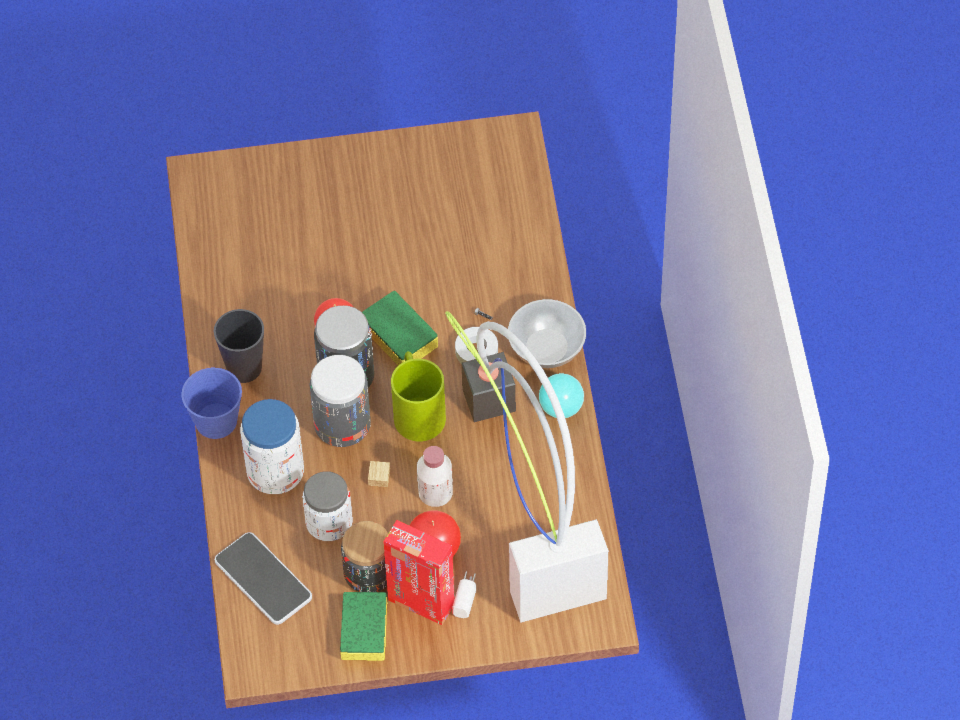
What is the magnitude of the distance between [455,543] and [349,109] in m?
1.47

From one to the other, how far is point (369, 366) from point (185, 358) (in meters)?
0.89

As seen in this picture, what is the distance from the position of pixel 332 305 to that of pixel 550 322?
0.33 metres

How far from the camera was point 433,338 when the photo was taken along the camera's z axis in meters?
4.83

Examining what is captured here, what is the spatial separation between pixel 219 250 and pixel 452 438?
499 mm

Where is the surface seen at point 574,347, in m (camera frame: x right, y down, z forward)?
(0.142, -0.019, 4.843)

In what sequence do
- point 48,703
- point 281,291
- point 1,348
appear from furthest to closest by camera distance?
point 1,348 → point 48,703 → point 281,291

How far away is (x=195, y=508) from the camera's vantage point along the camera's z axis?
543.6cm

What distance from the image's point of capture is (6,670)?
527.5cm

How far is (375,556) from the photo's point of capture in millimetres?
4563

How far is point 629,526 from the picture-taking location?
5403 mm

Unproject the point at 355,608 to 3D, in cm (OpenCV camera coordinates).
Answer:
(-17.8, 35.5, 459.2)

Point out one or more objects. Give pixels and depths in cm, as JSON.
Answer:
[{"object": "bowl", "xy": [548, 332], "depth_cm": 487.1}]

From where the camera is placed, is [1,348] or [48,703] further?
[1,348]

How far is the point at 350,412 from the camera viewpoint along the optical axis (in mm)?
4691

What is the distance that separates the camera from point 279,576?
4646 mm

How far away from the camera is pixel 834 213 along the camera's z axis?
5.74 metres

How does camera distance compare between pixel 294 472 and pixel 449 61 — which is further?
pixel 449 61
